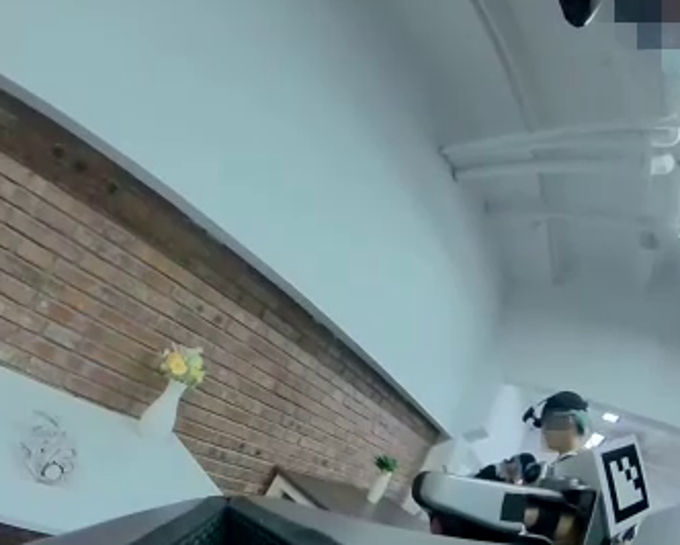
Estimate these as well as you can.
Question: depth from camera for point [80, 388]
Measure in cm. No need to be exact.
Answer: Roughly 64 cm.

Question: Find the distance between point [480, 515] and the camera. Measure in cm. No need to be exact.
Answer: Roughly 18 cm.

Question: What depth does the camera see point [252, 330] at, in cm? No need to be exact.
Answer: Roughly 114 cm.

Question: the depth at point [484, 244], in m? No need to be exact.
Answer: Roughly 2.67 m.

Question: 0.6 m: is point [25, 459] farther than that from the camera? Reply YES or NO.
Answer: NO.

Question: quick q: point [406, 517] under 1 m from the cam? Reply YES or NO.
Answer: NO.

